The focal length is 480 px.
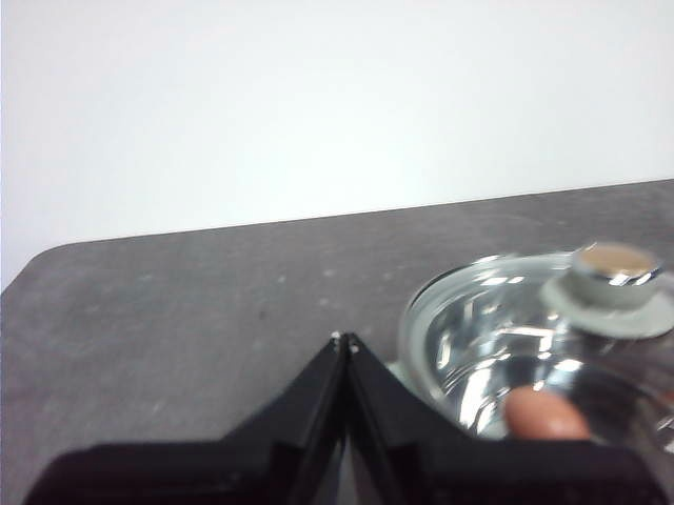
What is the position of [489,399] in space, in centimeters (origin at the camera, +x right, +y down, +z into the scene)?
(11.3, 11.5, 37.6)

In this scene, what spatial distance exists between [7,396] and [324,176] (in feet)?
1.68

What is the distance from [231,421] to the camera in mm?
418

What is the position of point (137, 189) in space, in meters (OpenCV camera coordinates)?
(-0.317, -0.097, 0.732)

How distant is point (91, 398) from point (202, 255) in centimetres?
28.3

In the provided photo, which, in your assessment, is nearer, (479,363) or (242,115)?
(479,363)

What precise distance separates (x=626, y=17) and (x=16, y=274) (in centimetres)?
103.7

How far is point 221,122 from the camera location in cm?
71.2

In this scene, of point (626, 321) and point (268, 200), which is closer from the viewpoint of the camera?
point (626, 321)

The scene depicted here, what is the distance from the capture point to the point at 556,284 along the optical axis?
299 millimetres

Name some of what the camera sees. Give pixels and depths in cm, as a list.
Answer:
- pot (422,368): 28.8 cm
- egg (543,413): 30.6 cm

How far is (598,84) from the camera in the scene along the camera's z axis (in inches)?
31.68

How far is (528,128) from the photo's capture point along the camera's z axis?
0.82m

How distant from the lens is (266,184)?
2.527 feet

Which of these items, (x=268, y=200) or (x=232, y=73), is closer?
(x=232, y=73)

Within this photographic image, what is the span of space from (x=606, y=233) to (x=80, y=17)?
0.79m

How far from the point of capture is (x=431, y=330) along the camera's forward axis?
33.4 centimetres

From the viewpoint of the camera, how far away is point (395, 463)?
65mm
